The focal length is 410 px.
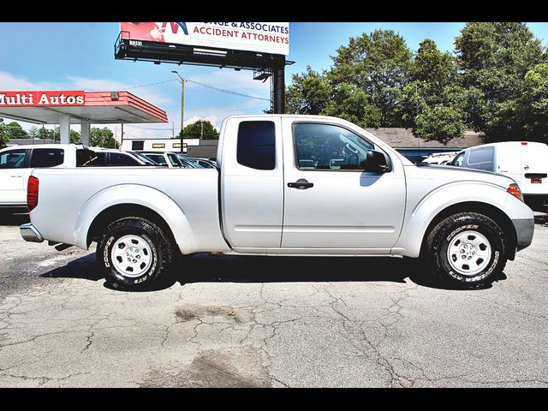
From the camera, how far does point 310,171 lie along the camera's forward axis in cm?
462

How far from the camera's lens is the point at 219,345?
3.31m

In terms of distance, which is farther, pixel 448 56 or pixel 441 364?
pixel 448 56

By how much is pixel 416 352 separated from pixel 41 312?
3.52 meters

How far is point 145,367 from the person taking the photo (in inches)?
116

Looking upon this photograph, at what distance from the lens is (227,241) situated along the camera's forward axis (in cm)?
475

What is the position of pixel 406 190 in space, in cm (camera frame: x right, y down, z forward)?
(149, -17, 465)

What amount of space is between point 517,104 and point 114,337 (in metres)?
32.8

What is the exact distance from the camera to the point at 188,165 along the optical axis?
16719 mm

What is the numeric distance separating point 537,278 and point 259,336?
12.7 ft

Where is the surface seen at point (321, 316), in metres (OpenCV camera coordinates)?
(0.45, 1.05, 3.93)

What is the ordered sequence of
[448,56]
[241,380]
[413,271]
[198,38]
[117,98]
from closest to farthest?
[241,380] → [413,271] → [117,98] → [198,38] → [448,56]

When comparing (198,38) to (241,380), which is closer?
(241,380)

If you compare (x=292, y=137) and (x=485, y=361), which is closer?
(x=485, y=361)

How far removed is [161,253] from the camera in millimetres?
4641

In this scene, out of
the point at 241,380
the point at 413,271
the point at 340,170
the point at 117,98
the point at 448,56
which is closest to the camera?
the point at 241,380

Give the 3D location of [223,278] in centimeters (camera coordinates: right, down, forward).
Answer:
(-64, 93, 523)

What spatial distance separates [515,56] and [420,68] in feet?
37.6

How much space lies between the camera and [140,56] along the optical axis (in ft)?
111

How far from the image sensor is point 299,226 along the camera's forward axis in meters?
4.64

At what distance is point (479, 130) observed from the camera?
40781 mm

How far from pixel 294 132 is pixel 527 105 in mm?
29542

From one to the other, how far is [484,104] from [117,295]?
44412 mm
